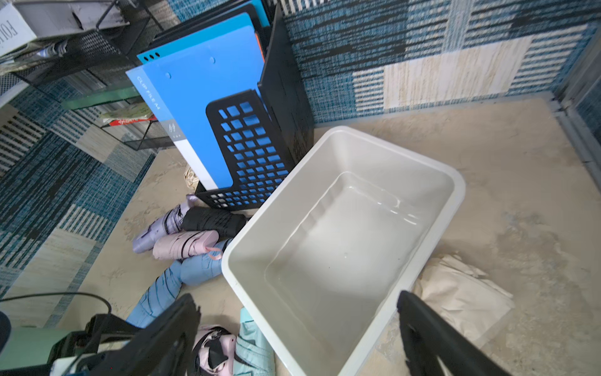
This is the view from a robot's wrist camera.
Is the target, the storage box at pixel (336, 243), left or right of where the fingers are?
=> right
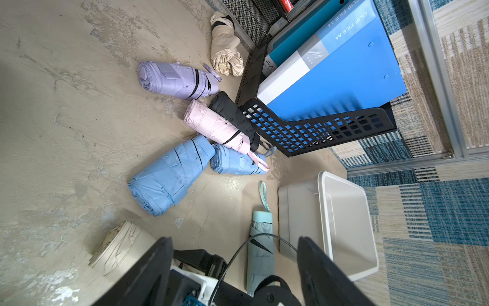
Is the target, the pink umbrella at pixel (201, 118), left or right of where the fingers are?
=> left
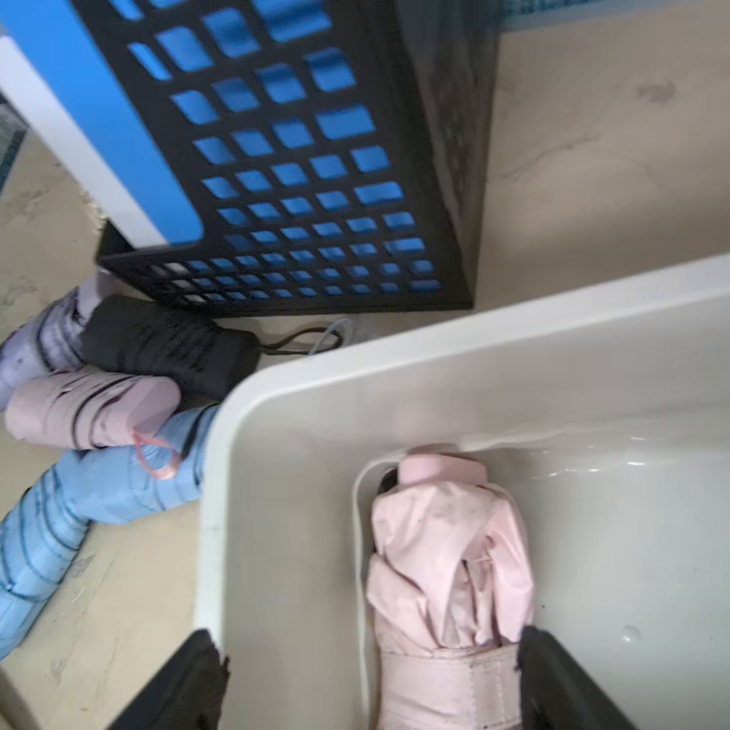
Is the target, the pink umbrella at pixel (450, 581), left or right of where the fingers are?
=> right
